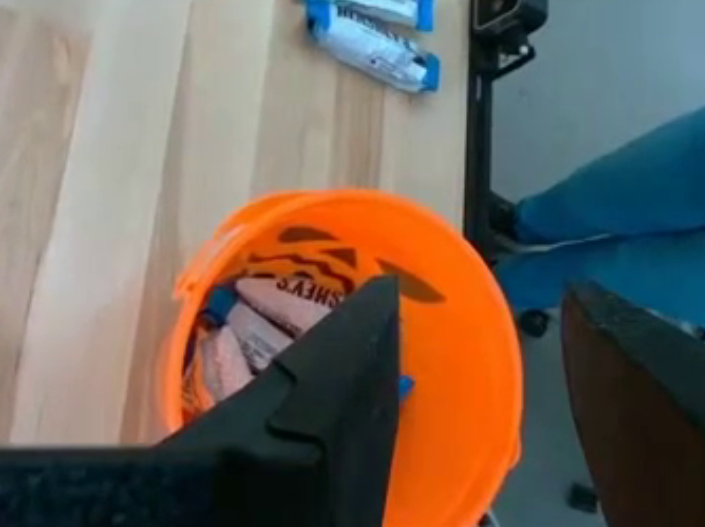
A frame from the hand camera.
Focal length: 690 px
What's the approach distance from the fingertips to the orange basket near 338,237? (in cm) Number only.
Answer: 19.3
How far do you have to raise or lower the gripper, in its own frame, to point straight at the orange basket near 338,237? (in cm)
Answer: down by 7.4
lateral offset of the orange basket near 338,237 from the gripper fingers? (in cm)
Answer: left by 4.9
